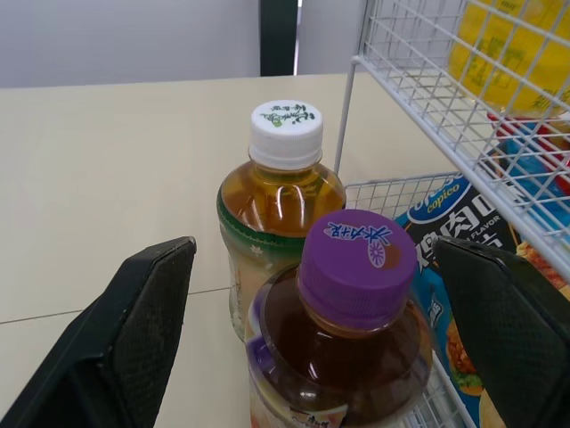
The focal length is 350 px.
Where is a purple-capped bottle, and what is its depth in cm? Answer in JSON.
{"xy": [354, 267], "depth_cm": 7.9}
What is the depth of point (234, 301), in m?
0.205
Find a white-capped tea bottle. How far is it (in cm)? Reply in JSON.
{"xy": [283, 169], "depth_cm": 14.2}
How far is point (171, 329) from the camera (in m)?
0.080
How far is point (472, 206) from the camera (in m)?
0.199
